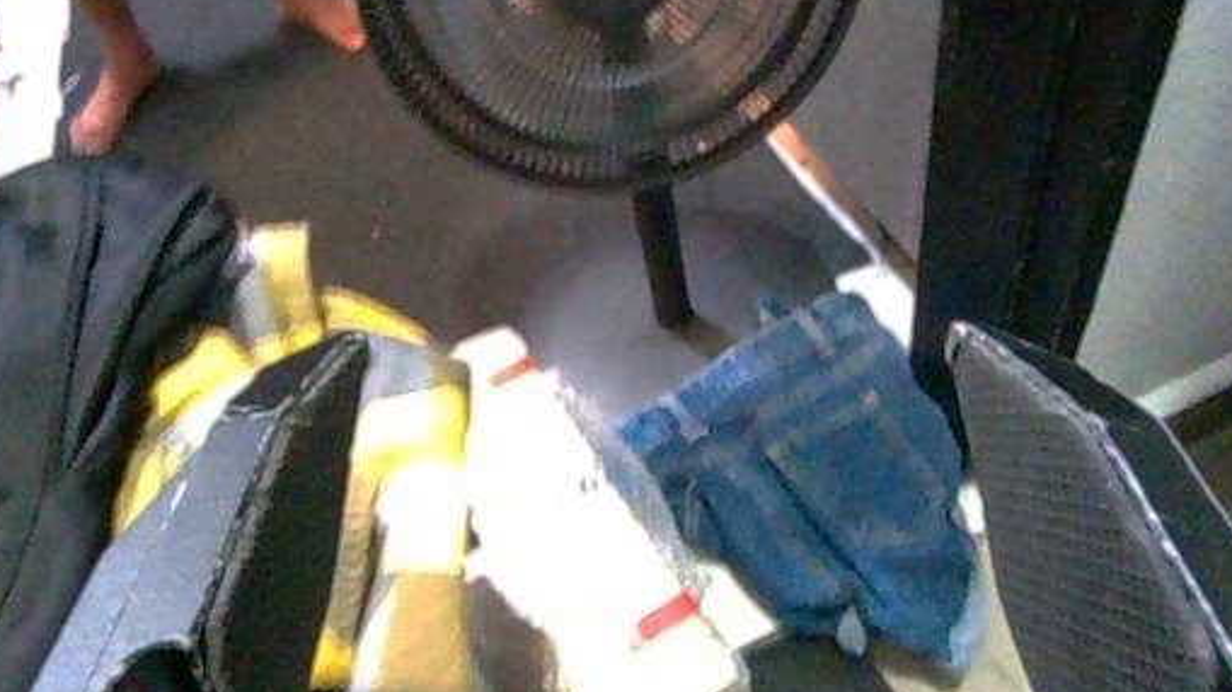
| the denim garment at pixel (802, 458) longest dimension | 11.6 inches. |
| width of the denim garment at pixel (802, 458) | 7.8 inches. |
